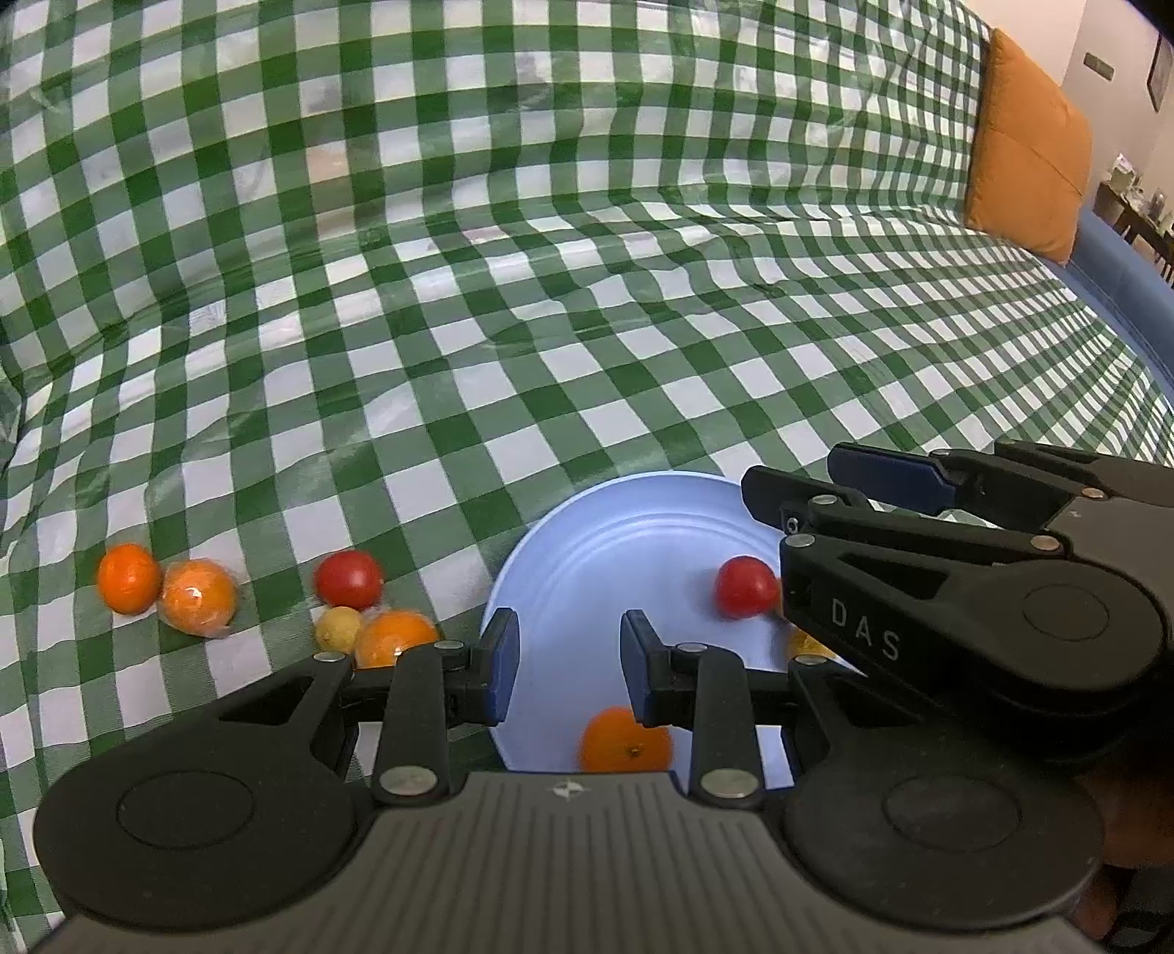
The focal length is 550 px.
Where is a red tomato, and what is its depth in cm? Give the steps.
Location: (745, 585)
Edges: (746, 556), (746, 618)
Size in pixels = 618 - 556 = 62 px
Physical size ≈ 3.0 cm
Distance = focal length * physical size / size in pixels = 550 * 3.0 / 62 = 26.6 cm
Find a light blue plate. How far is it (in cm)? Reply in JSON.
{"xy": [588, 529], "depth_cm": 27.3}
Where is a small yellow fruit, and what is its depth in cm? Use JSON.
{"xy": [336, 628], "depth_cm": 22.8}
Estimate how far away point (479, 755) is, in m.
0.217
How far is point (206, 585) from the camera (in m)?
0.216
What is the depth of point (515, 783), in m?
0.060
